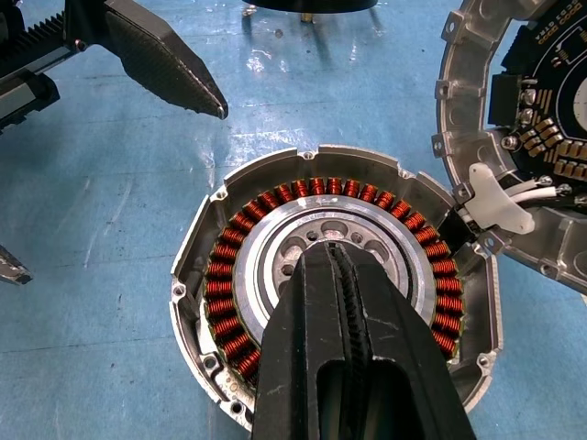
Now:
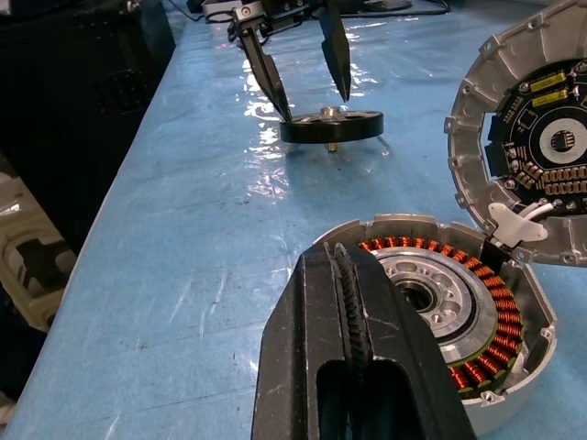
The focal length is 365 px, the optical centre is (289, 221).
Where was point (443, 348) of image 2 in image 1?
hidden
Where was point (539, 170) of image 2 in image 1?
[559, 135]
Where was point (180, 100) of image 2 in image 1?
out of view
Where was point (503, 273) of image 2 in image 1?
[460, 256]
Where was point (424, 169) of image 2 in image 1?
[414, 69]
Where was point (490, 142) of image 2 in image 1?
[503, 70]
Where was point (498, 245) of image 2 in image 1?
[466, 219]
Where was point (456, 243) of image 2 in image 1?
[417, 198]
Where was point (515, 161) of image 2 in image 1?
[528, 110]
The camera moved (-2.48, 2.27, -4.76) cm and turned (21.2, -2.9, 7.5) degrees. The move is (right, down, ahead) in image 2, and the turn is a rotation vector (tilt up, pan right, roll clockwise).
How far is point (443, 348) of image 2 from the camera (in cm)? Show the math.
Match in image 1: hidden, so can't triangulate
Depth by eye ≈ 12.3 cm
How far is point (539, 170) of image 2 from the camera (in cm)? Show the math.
Match in image 1: (559, 135)
Lens distortion: small
Without the rotation = (559, 135) rotated by (-21.2, 2.9, -7.5) degrees = (573, 235)
Shift in y = 235 − 170 = 65 px
Pixels from centre = 235 − 221 = 14 px
Depth = (focal length × move down − pixels from centre × move ahead) ÷ shift = (365 × 2.27 − 14 × (-4.76)) ÷ 65 = (828.55 − (-66.64)) ÷ 65 = 895.19 ÷ 65 = 13.8 cm
